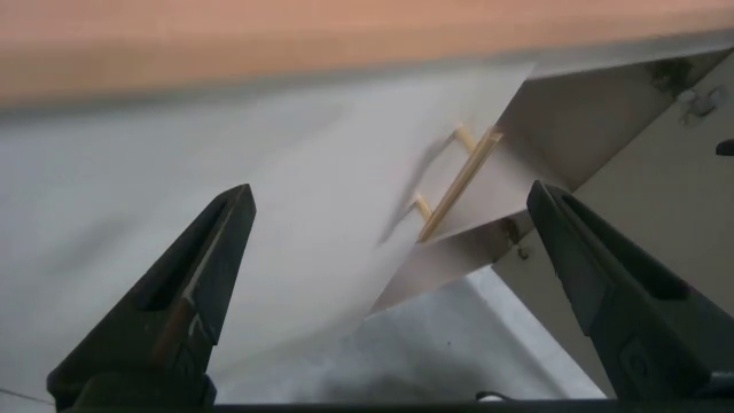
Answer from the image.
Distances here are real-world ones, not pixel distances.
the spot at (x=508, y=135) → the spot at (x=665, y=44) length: 36.2 cm
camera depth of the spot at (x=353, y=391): 76.5 cm
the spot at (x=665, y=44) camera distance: 31.7 cm
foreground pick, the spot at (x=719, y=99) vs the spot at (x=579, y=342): the spot at (x=719, y=99)
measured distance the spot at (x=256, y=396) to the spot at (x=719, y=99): 84.3 cm
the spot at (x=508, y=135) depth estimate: 67.9 cm
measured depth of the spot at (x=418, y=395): 79.6 cm
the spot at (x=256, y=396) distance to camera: 70.9 cm
